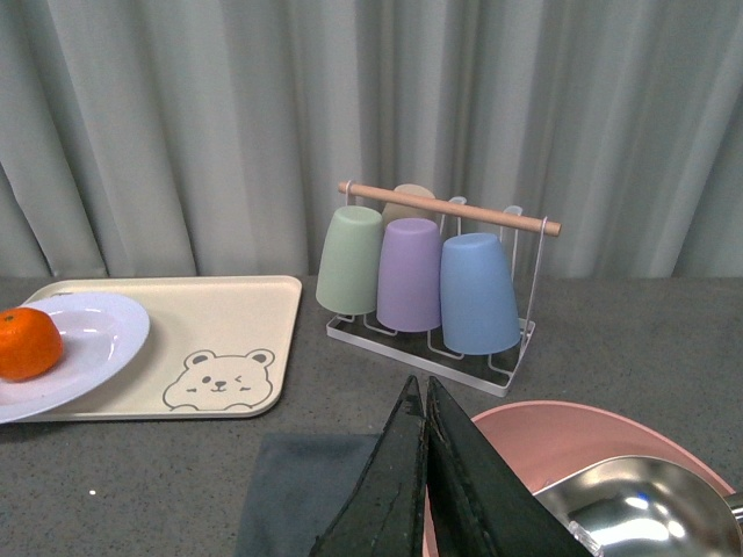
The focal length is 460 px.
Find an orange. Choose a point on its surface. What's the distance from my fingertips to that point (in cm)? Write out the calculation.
Where the fingertips would meet: at (408, 388), depth ≈ 10.0 cm
Orange: at (31, 348), depth ≈ 49.1 cm
Ahead = object depth - fingertip depth = 49.1 - 10.0 = 39.1 cm
Right of the fingertips ≈ -37.2 cm
Down from the fingertips ≈ 4.7 cm
Distance = √(ahead² + right² + down²) = √(39.1² + (-37.2)² + 4.7²) = 54.2 cm
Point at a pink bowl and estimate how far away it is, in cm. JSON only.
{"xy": [548, 440], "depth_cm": 34.3}
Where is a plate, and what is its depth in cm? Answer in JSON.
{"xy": [105, 327], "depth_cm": 59.1}
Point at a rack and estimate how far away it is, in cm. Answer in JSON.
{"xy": [491, 374], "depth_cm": 50.4}
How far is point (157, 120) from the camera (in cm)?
59.9
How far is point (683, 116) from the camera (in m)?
0.60
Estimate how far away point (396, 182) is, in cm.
68.1
